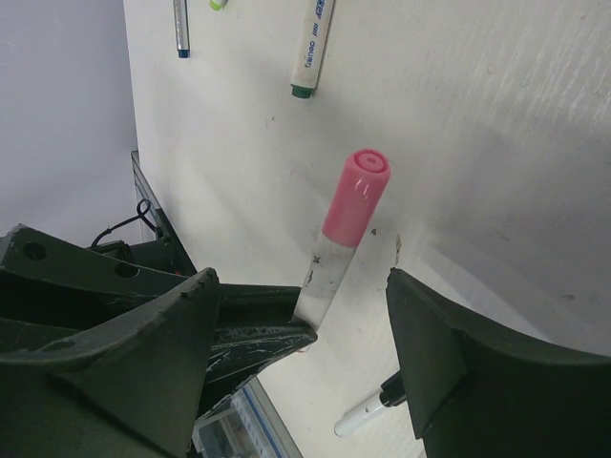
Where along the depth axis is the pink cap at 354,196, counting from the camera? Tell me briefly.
About 10.3cm.
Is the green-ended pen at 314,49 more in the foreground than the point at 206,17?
Yes.
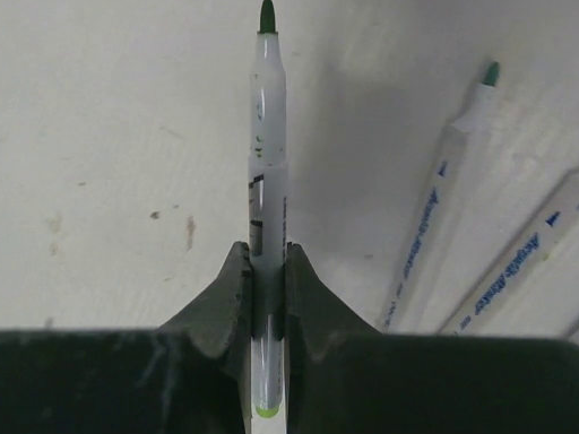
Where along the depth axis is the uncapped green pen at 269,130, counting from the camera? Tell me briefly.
About 10.2cm.
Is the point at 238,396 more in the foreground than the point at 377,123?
Yes.
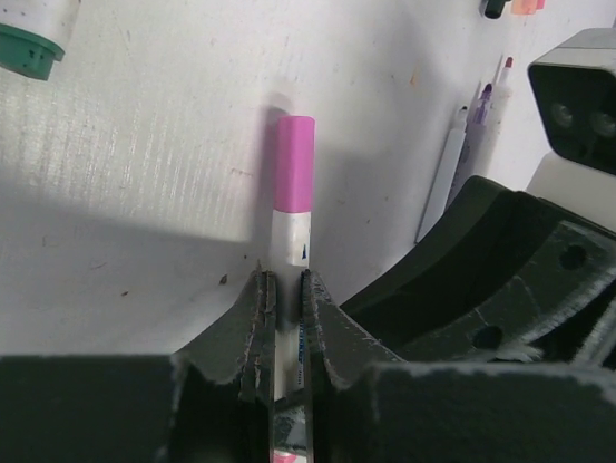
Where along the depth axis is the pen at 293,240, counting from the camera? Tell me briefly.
About 13.9cm.
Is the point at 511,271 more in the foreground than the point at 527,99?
Yes.
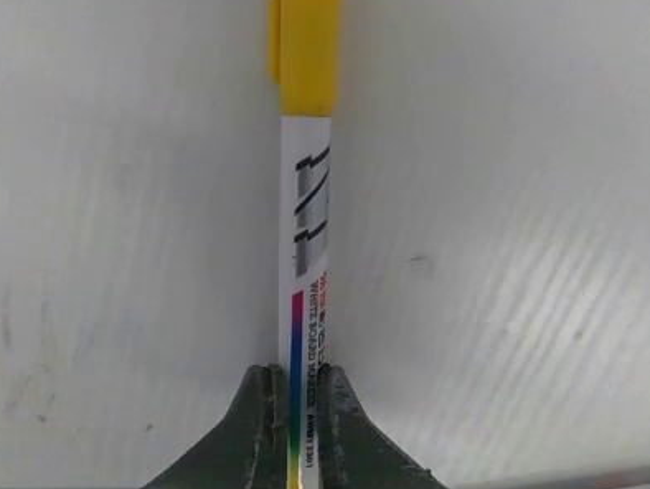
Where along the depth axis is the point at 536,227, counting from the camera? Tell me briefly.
About 13.8cm.
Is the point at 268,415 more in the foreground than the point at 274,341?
Yes.
